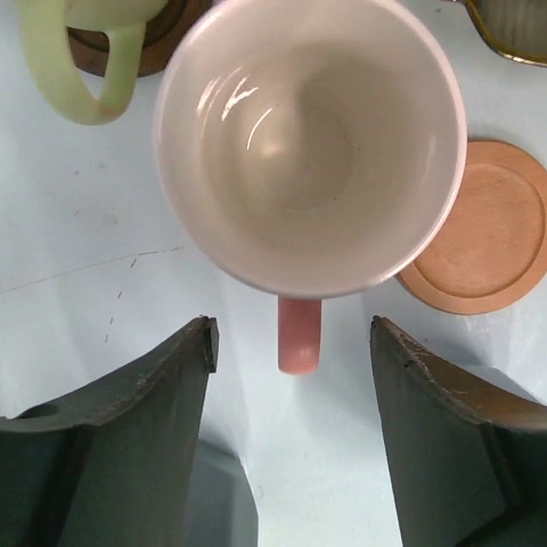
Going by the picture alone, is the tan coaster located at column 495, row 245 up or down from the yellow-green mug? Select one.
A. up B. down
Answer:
B
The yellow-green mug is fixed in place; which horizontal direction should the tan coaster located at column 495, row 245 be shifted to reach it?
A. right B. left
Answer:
B
